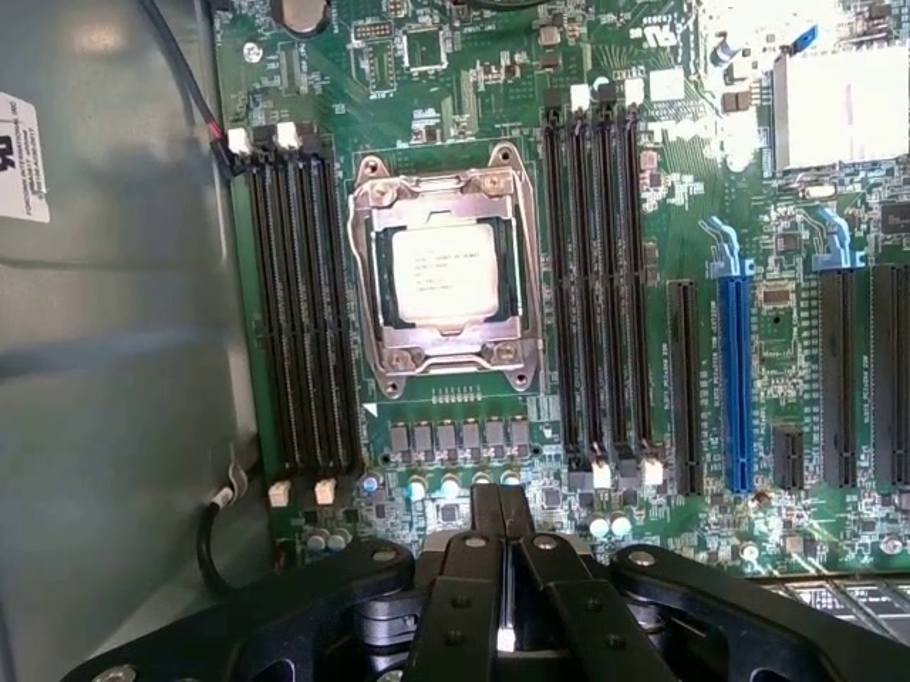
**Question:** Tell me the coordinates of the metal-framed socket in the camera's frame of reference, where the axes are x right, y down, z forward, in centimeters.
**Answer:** (-3.5, -1.7, 23.9)

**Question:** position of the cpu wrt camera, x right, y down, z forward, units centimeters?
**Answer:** (-0.4, -3.1, 23.1)

